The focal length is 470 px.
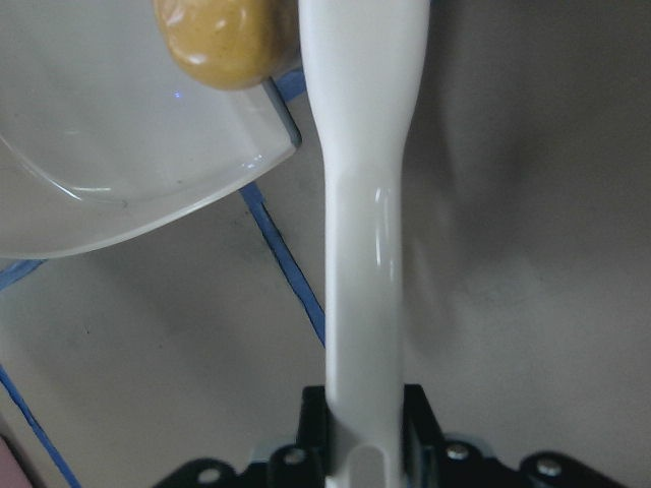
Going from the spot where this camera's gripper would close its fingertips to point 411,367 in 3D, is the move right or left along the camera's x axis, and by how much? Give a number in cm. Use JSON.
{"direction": "right", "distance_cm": 2.8}

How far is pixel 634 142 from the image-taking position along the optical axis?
0.575 ft

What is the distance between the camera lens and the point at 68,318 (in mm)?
291

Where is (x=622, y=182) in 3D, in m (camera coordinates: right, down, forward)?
(0.112, -0.022, 0.180)

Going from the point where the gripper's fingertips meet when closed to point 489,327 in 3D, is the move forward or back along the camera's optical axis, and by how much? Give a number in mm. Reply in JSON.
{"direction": "forward", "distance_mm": 52}

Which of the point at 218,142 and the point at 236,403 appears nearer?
the point at 218,142

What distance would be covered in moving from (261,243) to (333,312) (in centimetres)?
10.1

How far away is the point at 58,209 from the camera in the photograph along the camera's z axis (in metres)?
0.249

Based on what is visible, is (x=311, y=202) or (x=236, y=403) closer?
(x=311, y=202)

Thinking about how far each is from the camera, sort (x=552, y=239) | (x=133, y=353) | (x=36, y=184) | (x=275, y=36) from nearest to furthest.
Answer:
(x=275, y=36), (x=552, y=239), (x=36, y=184), (x=133, y=353)

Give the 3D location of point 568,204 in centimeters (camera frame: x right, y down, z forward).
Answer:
(9.5, -1.4, 18.8)

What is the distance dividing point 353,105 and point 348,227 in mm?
36

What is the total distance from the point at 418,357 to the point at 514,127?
11.3 centimetres

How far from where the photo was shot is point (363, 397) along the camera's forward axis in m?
0.138

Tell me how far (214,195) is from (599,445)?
21.2 cm

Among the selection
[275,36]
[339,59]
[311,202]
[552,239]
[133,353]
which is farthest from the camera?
[133,353]

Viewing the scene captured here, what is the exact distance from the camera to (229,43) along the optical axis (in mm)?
161

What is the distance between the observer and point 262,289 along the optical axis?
24.2cm

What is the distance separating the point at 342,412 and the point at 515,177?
0.384 feet

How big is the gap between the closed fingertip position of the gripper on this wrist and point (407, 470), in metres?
0.022

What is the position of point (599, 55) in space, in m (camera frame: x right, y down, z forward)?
(0.098, -0.068, 0.171)

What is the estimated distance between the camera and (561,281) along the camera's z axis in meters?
0.197

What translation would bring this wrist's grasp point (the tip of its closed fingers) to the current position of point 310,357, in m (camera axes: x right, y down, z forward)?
(-0.022, 0.001, 0.086)

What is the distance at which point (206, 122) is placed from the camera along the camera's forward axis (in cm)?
22.2

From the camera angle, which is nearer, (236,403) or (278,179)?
(278,179)

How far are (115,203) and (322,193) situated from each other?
0.114 m

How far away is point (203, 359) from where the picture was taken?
26.7cm
